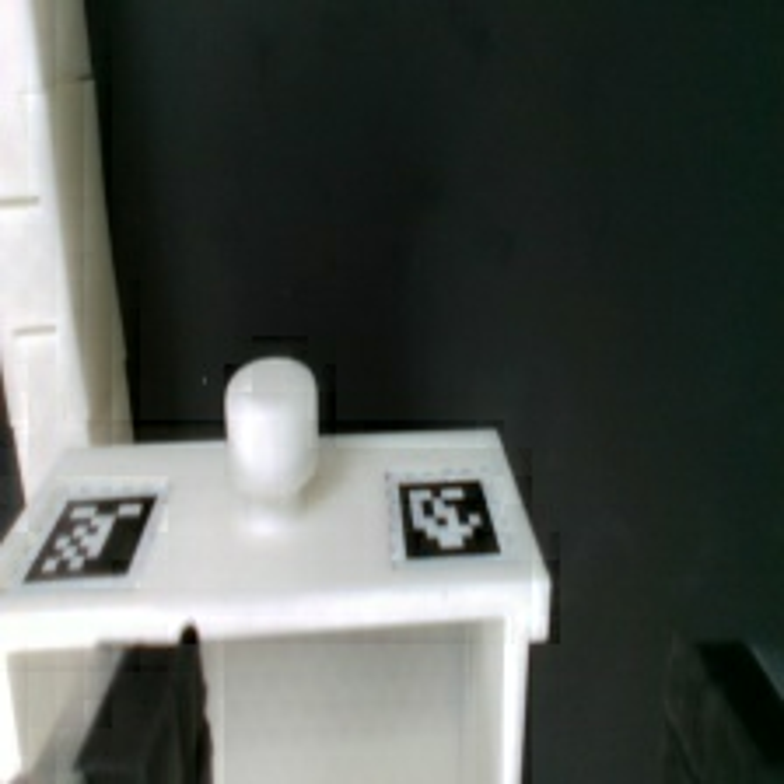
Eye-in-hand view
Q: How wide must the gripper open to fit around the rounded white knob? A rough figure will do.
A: 18 mm
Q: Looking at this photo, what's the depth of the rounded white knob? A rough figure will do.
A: 111 mm
